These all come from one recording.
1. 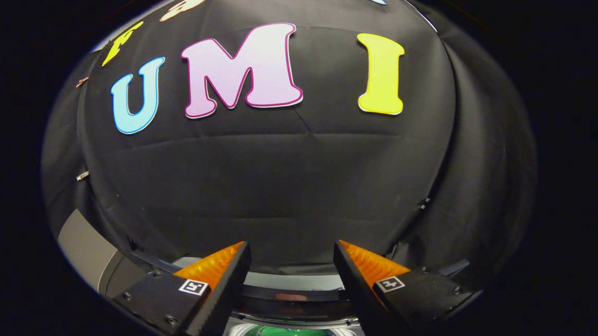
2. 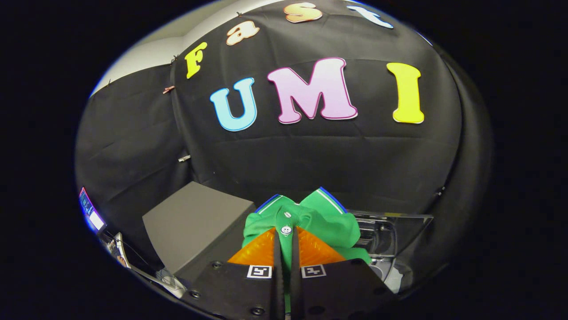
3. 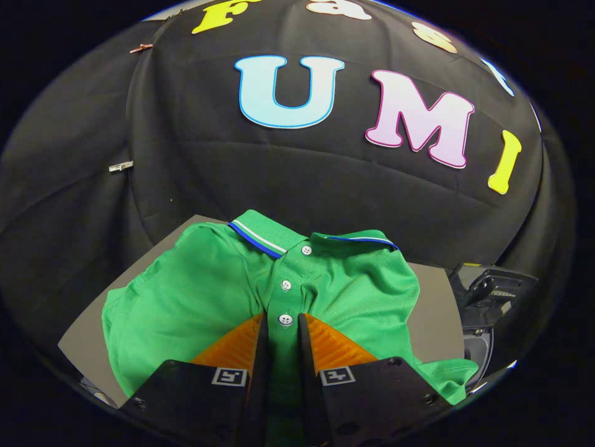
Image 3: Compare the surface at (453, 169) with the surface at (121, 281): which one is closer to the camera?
the surface at (121, 281)

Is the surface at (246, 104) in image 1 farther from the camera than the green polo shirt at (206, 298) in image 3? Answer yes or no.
yes

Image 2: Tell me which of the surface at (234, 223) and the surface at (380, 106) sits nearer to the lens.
the surface at (234, 223)

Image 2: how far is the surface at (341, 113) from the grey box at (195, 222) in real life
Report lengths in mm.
679 mm

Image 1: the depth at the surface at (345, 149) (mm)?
501 mm

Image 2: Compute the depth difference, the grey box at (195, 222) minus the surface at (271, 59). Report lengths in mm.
-220 mm

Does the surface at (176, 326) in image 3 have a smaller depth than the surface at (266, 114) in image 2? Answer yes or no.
yes

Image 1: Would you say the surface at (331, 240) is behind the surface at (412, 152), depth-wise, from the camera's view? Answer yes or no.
yes

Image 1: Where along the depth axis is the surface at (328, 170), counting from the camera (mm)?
526 mm

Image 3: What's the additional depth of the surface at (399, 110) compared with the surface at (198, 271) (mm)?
314 mm

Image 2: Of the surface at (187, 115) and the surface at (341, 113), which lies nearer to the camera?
the surface at (341, 113)

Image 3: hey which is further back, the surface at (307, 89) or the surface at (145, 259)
the surface at (307, 89)

